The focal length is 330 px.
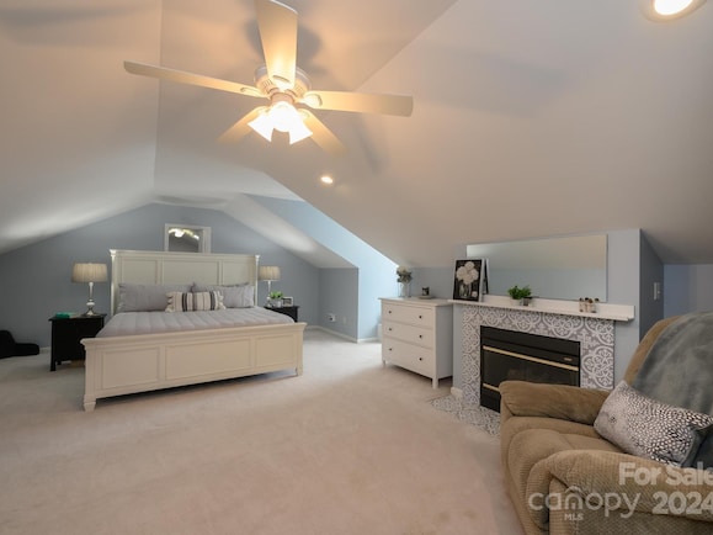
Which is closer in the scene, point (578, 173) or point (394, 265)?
point (578, 173)

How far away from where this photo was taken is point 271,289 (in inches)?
255

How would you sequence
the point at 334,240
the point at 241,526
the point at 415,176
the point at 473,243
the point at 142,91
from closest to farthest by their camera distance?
1. the point at 241,526
2. the point at 142,91
3. the point at 415,176
4. the point at 473,243
5. the point at 334,240

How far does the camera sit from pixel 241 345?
12.0 feet

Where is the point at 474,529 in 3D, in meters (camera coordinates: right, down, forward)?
(0.57, 1.27, 1.63)

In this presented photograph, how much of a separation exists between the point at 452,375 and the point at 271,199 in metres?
3.47

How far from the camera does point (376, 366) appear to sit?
14.3 feet

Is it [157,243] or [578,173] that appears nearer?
[578,173]

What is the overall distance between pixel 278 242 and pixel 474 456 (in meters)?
5.07

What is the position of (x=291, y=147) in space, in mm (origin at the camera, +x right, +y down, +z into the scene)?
(-600, -1103, 3059)

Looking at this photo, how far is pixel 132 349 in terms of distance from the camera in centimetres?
311

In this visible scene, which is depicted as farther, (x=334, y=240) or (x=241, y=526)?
(x=334, y=240)

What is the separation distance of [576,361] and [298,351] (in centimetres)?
277

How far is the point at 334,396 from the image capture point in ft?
10.8

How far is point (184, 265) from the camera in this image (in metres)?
5.50

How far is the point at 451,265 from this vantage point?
393 cm

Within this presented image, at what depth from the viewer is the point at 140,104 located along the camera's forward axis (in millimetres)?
2163

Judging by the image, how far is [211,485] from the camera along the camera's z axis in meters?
1.92

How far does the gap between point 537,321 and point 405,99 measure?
2.22 metres

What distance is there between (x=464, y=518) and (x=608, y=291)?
1807 millimetres

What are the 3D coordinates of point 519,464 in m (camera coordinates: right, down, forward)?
(0.73, 0.88, 1.51)

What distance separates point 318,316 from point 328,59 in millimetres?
5616

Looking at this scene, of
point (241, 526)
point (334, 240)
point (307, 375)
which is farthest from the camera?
point (334, 240)
